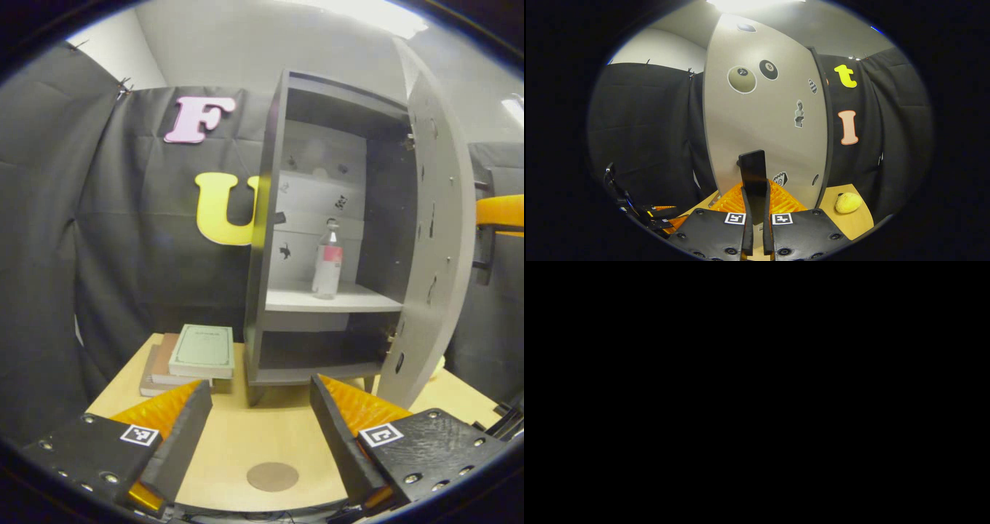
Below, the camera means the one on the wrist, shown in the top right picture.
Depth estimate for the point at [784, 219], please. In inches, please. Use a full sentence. Relative to the camera, the point at [784, 219] sits at a depth of 2.1 in.
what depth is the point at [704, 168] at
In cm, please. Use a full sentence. The camera sees the point at [704, 168] at a depth of 65.1 cm.
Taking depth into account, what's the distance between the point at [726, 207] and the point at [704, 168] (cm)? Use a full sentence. The point at [704, 168] lies at a distance from the point at [726, 207] of about 68.8 cm.
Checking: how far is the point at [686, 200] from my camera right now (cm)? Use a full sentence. The point at [686, 200] lies at roughly 55.9 cm from the camera.
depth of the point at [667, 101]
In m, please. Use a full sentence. From the lens, the point at [667, 101] is about 0.508 m away.
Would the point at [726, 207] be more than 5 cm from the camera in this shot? Yes.
